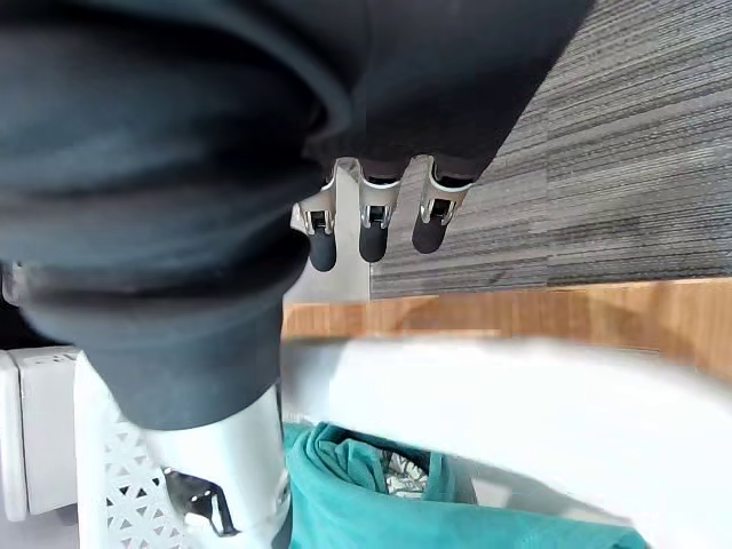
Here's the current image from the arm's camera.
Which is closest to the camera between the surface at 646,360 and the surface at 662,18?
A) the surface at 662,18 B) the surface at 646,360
B)
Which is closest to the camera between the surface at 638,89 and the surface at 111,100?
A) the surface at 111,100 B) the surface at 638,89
A)
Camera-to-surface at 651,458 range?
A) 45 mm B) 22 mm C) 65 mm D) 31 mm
C)
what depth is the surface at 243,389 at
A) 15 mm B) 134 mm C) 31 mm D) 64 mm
D)
